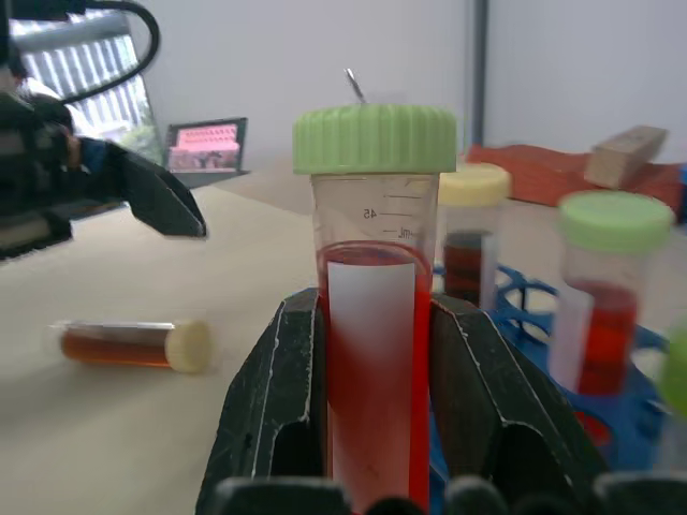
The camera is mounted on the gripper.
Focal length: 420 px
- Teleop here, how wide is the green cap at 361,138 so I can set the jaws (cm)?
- around 1.1cm
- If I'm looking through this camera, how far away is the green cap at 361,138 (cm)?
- around 7.1cm
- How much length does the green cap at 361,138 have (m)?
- around 0.030m
